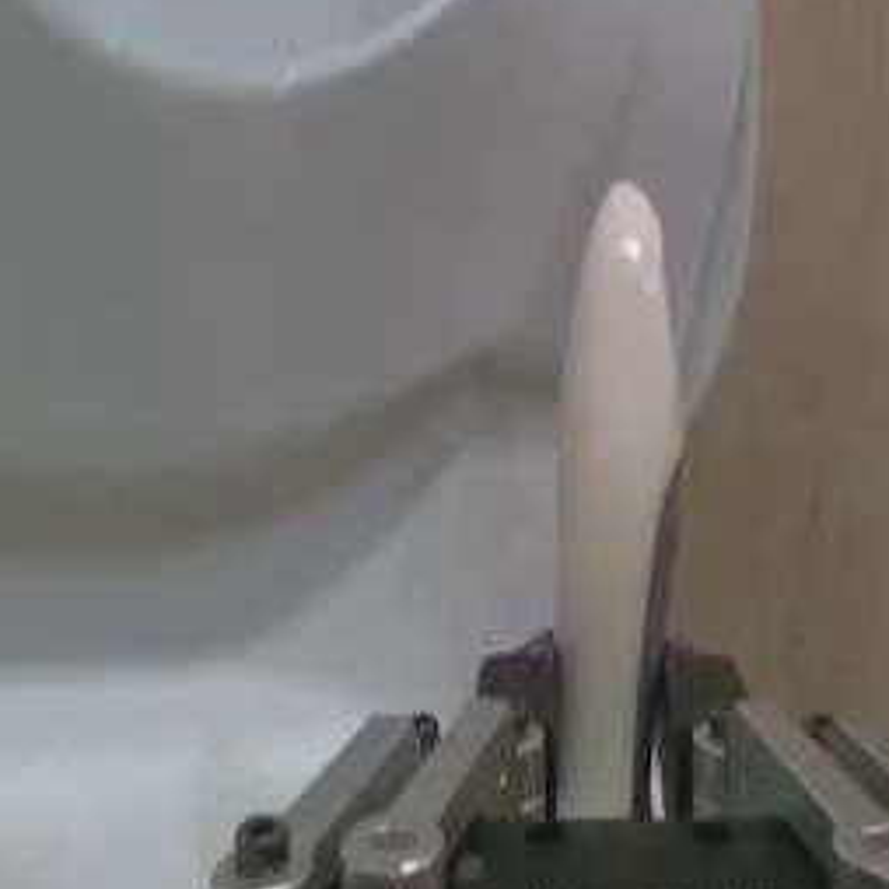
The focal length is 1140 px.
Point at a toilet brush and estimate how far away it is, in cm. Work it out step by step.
Location: (617, 481)
Edges: (556, 499), (665, 501)
Size in the image = sqrt((665 - 556)^2 + (501 - 499)^2) = 109 px
Physical size ≈ 1.9 cm
Depth = focal length * physical size / size in the image = 1140 * 1.9 / 109 = 19.9 cm
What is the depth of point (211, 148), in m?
0.250
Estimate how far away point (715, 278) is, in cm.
36.1
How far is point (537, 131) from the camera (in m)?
0.310
